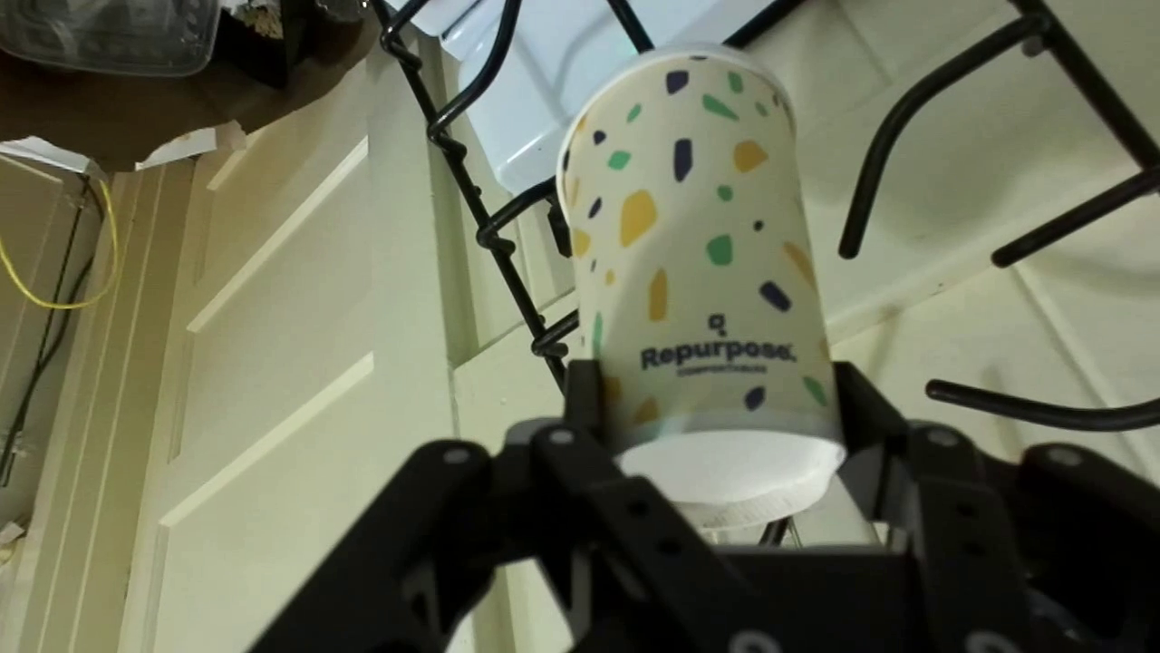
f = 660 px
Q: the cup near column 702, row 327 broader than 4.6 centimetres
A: yes
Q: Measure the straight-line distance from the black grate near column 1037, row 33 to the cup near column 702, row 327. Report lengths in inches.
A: I'd say 6.0 inches.
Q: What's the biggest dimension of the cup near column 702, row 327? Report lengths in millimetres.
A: Around 128 millimetres, longest side.
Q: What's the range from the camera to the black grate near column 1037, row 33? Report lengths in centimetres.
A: 20.2 centimetres.
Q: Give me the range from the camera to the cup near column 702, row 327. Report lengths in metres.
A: It's roughly 0.145 metres from the lens.
